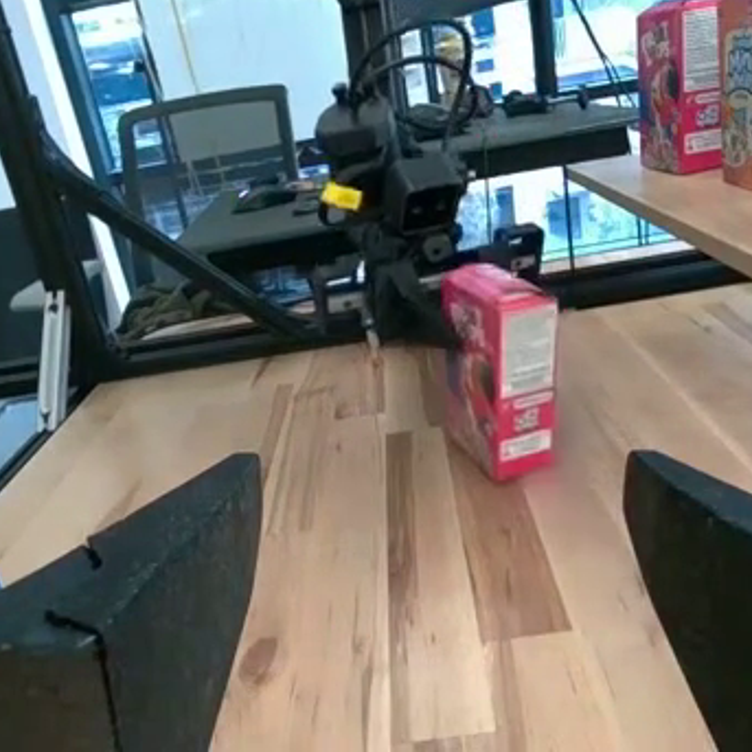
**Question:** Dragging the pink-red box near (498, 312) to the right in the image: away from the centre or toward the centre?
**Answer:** away from the centre

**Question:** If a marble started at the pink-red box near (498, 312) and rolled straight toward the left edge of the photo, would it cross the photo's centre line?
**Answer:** yes

